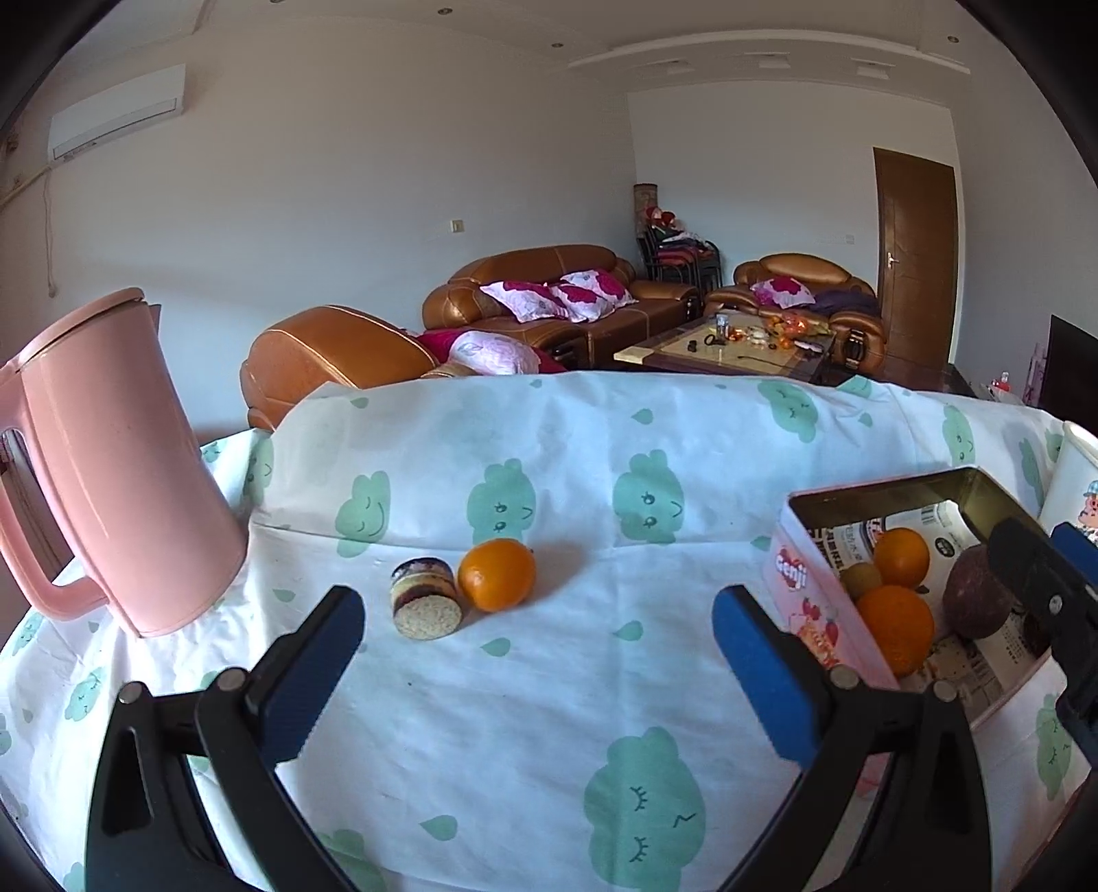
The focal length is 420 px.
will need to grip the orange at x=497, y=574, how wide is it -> about 3.9cm
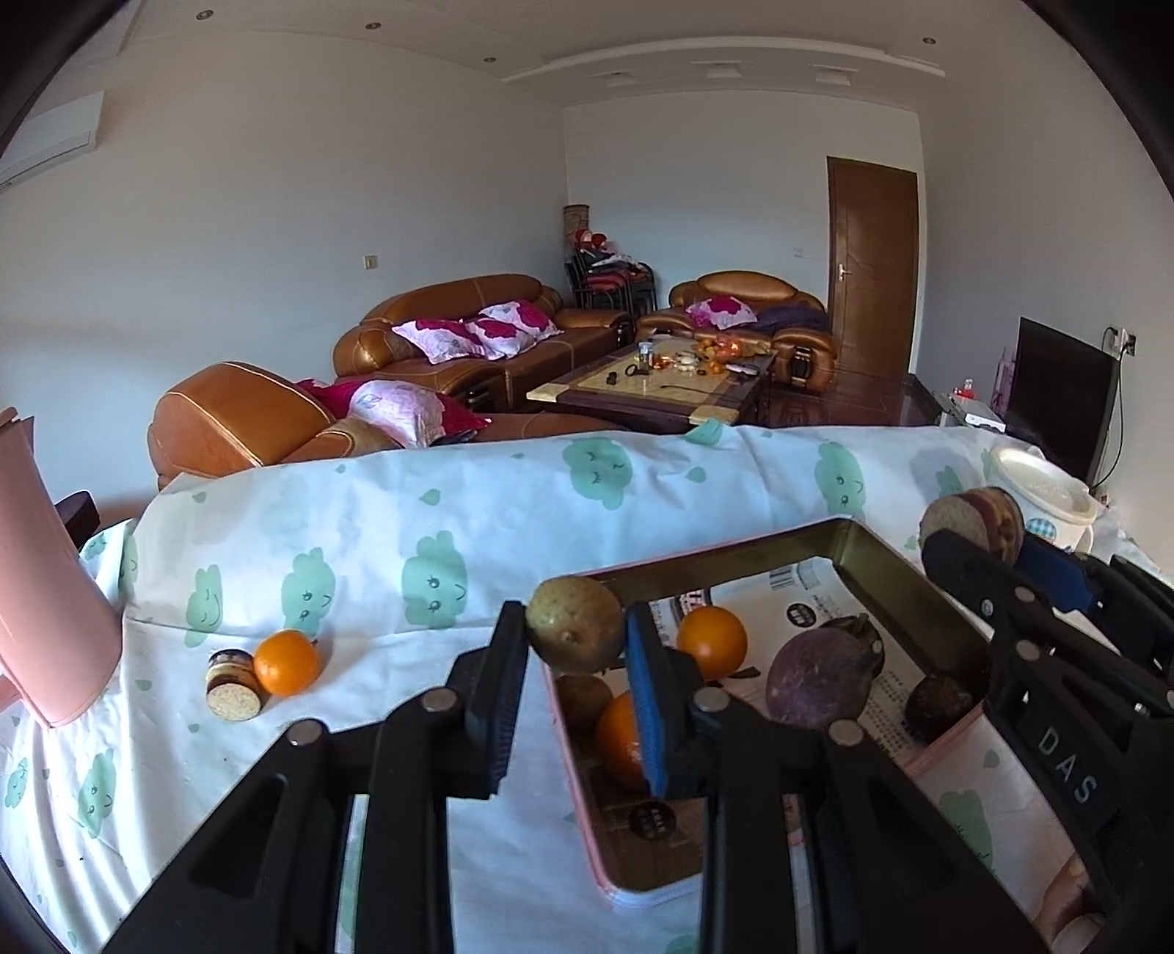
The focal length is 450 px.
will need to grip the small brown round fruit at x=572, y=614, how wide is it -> about 2.3cm
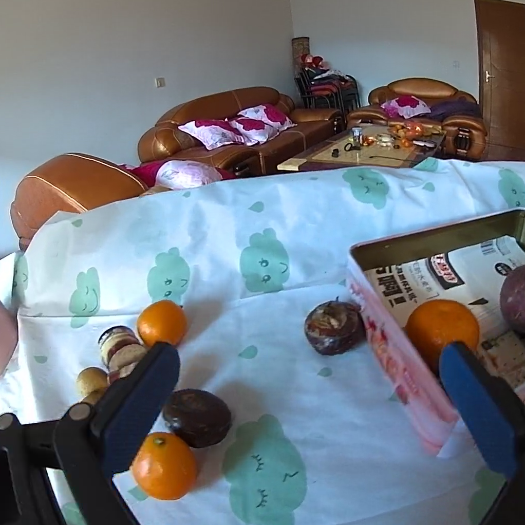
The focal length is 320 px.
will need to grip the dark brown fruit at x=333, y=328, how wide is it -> about 3.8cm
